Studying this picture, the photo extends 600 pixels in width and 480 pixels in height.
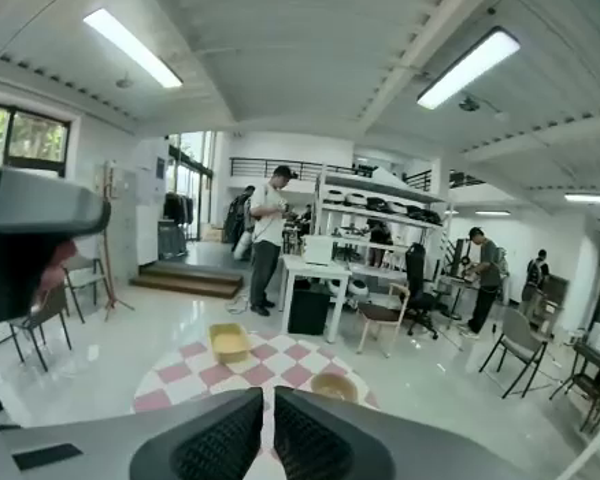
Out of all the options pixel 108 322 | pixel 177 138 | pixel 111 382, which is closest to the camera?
pixel 111 382

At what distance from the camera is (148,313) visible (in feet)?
5.993

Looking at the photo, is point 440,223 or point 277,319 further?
point 440,223

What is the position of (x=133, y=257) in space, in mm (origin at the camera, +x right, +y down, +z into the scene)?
(-2563, 175, 2585)

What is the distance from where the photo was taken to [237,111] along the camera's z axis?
9.739 feet

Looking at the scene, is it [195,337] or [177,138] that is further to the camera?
[177,138]

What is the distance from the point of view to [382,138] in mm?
3244

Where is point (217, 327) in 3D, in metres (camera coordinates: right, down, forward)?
(-0.270, 0.283, 0.595)

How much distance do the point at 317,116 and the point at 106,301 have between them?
155.07 inches

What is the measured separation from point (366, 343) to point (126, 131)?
464.0 cm

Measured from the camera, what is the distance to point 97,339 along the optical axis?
1.161 metres

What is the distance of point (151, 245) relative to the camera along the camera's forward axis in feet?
9.862

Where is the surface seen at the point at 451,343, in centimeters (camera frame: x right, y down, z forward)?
(206.3, 125.6, 224.7)

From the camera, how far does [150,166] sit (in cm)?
333.9

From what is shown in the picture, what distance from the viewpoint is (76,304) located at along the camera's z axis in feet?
4.272

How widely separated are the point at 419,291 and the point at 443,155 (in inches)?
99.43

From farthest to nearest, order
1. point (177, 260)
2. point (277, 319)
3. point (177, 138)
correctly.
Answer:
point (177, 138) → point (177, 260) → point (277, 319)

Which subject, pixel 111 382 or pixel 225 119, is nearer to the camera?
pixel 111 382

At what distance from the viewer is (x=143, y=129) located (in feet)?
9.407

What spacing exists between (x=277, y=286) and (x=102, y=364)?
2.790 meters

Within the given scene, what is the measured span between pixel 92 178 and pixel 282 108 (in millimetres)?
2770

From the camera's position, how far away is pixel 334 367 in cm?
55.5

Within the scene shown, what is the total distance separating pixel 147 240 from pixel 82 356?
2344 mm
